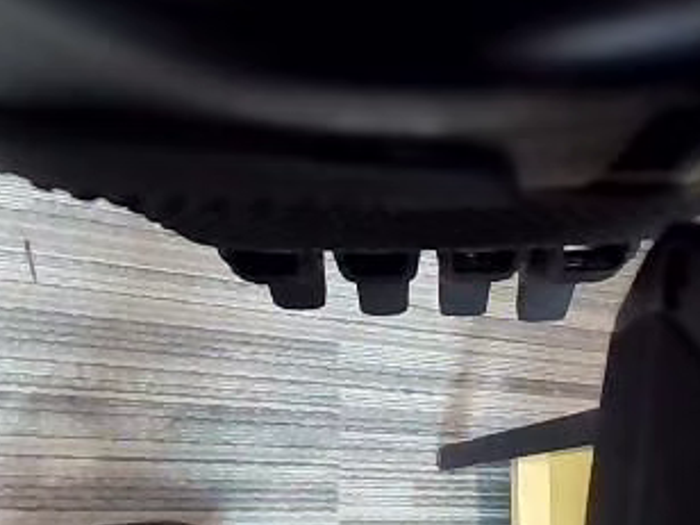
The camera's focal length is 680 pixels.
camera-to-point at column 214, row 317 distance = 56.7 centimetres
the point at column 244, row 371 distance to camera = 56.1 centimetres
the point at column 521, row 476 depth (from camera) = 52.5 centimetres
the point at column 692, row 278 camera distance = 5.4 centimetres
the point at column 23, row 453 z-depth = 50.8 centimetres
